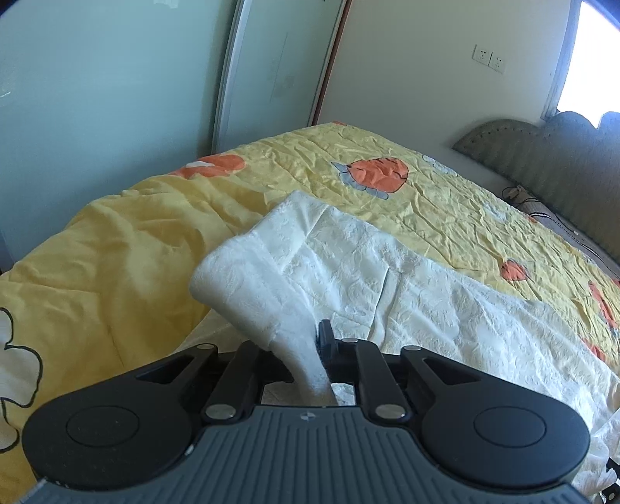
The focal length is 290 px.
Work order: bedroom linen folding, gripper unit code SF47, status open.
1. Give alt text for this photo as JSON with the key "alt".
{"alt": "A black gripper with a white cloth on a bed with a yellow patterned cover"}
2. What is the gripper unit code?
The gripper unit code is SF47.
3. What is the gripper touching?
a white cloth
4. From this vantage point, how far off is the spot at pixel 459,228? Roughly is fine.
0.38 meters.
5. Distance of the spot at pixel 130,68 from camera < 0.29 meters? (Y/N)
N.
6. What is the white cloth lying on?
the yellow patterned bedspread
7. Camera distance of the yellow bedspread seen at 116,252? Roughly is fine.
0.17 meters.
8. Give the depth of the spot at pixel 426,32 relative to the camera. Roughly is fine.
0.99 meters.
